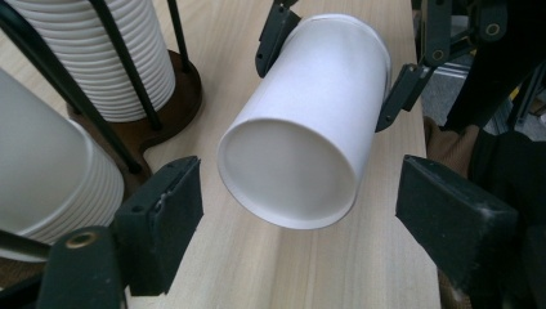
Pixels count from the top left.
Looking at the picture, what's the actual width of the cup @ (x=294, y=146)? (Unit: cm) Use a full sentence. To fit around the cup @ (x=294, y=146), the fingers should spread 4.9 centimeters.
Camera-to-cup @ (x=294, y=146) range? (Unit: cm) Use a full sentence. The cup @ (x=294, y=146) is at a depth of 9.5 centimeters.
